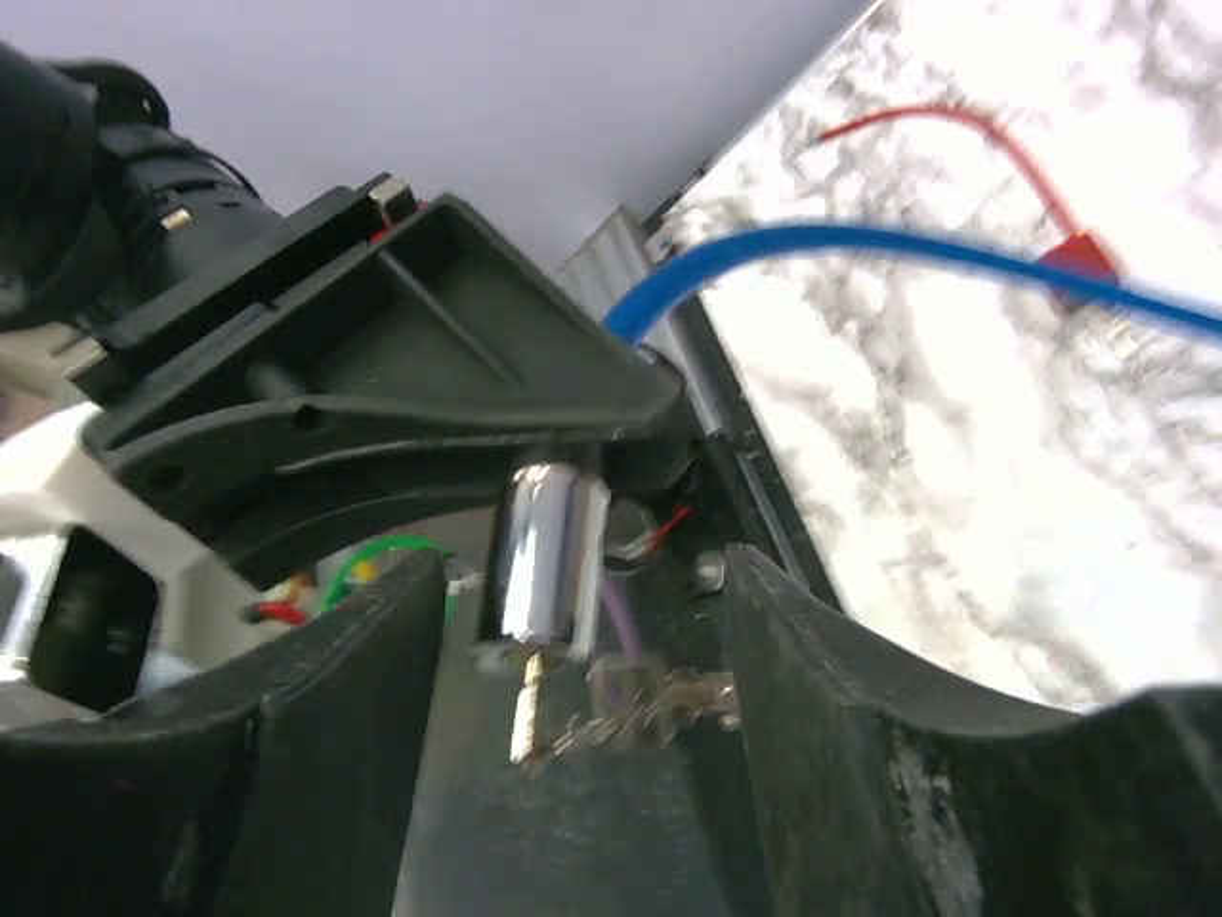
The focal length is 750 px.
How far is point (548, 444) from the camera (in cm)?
16.7
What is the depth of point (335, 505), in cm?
19.4
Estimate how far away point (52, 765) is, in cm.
4.6
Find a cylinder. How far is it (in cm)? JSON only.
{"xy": [545, 572], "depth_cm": 15.0}
